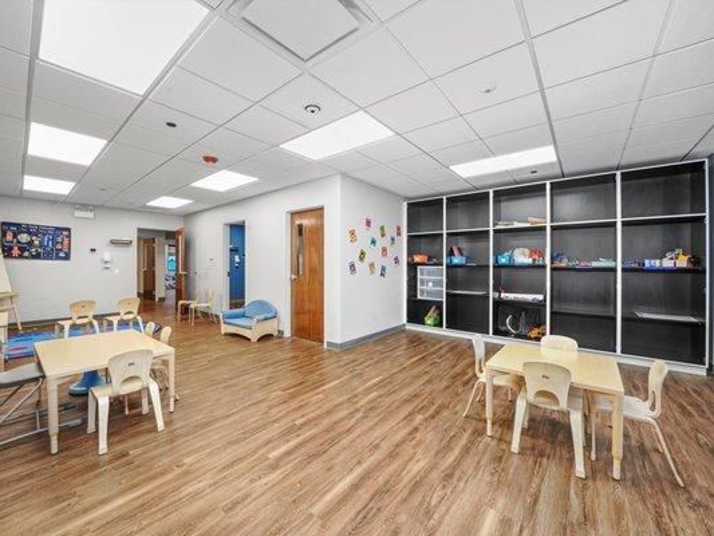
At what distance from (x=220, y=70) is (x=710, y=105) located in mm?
4119

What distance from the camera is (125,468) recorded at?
82.2 inches

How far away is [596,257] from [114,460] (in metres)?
6.21

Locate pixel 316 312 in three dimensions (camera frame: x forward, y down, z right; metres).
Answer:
(5.21, 0.78, -0.69)

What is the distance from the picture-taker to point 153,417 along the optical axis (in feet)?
9.14

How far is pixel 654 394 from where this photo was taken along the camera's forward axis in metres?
2.09

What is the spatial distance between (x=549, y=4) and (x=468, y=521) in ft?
9.52

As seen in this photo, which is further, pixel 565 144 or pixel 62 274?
pixel 62 274

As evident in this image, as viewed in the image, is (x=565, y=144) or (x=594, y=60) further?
(x=565, y=144)

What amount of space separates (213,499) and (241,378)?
6.34ft

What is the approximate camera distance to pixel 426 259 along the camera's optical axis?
20.2ft

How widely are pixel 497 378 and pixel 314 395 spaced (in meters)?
1.83

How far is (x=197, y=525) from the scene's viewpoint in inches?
64.1

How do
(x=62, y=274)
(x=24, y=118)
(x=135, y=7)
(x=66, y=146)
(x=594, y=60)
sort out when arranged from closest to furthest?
(x=135, y=7) → (x=594, y=60) → (x=24, y=118) → (x=66, y=146) → (x=62, y=274)

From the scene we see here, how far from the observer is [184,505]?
1.77m

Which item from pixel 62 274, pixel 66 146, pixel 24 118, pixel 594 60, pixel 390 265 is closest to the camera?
pixel 594 60

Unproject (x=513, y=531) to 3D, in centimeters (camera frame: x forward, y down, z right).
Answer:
(159, 140, 83)

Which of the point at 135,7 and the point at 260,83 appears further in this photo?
the point at 260,83

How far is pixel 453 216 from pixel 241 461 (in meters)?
5.32

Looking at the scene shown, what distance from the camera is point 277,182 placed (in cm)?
529

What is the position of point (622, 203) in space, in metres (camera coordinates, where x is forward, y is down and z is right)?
(4.36, -0.95, 3.89)

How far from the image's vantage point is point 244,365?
4.14m

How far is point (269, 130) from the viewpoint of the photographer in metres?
3.25
